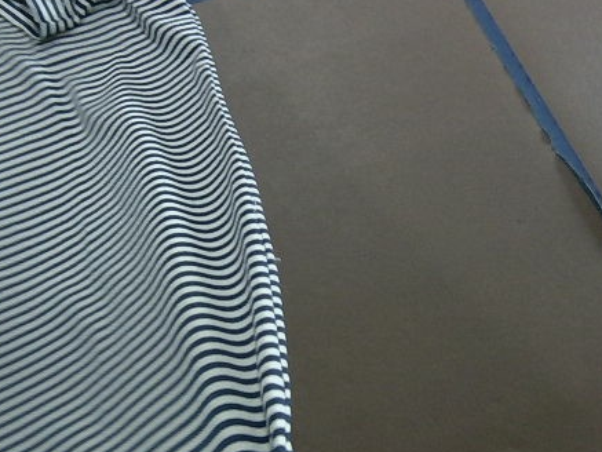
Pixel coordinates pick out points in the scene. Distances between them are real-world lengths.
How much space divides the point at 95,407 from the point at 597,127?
310 millimetres

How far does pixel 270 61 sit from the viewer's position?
1.324 feet

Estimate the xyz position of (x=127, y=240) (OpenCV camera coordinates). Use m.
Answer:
(-0.087, 0.007, 0.314)

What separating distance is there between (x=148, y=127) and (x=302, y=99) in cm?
9.9

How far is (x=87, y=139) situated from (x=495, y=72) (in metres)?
0.243

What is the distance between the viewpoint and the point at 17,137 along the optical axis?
1.160 ft

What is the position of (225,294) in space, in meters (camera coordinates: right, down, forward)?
(-0.034, 0.030, 0.280)

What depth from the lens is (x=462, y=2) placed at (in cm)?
41.5

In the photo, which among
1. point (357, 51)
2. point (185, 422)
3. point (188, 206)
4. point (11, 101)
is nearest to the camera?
point (185, 422)

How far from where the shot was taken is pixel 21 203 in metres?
0.334

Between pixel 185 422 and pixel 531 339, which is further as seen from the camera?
pixel 531 339

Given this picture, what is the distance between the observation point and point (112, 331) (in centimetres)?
29.3

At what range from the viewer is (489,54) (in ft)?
1.307

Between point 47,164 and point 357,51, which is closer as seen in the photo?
point 47,164

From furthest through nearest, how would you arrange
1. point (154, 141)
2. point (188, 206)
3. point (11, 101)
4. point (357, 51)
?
point (357, 51) > point (11, 101) > point (154, 141) > point (188, 206)

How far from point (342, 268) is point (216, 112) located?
0.352 ft

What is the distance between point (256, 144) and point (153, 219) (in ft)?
0.313

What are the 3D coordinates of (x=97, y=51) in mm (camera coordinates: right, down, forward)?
(-122, -104, 379)

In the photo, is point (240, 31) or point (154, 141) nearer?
point (154, 141)

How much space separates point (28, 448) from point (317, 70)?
26.6cm

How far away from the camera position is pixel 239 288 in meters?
0.279

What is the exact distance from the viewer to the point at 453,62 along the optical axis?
397 millimetres

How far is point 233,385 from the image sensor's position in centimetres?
25.5
